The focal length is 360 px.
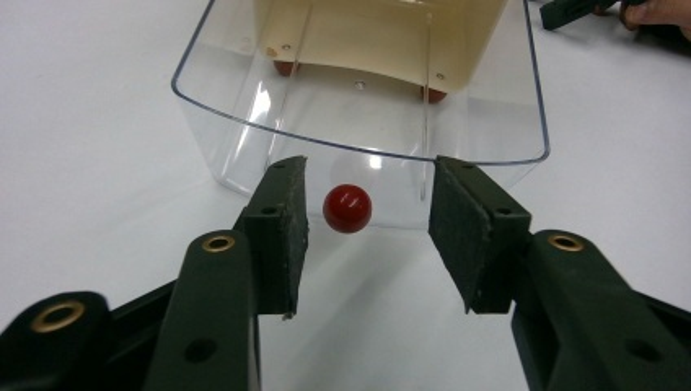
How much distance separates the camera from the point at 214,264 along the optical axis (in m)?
0.07

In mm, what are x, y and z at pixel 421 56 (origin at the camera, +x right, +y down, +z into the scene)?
(48, -89, 224)

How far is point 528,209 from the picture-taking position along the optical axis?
183mm

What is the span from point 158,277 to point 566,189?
0.21 meters

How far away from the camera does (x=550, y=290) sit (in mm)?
64

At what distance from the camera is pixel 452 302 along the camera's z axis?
0.14 m

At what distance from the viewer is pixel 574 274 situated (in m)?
0.06

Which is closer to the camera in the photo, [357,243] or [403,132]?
[357,243]

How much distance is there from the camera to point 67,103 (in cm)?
18.3

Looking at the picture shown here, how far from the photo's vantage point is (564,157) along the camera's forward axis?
0.21m

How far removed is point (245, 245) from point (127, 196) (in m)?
0.11

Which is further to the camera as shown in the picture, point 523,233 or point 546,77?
point 546,77

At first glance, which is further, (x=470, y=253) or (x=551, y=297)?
(x=470, y=253)

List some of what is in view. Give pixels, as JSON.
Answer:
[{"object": "clear drawer", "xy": [359, 98]}]

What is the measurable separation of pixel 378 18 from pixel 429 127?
0.279 ft

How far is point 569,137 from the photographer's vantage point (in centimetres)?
22.9

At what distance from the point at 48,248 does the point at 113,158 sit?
0.05m

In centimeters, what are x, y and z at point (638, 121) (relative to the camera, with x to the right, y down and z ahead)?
(21.1, -5.4, 25.4)
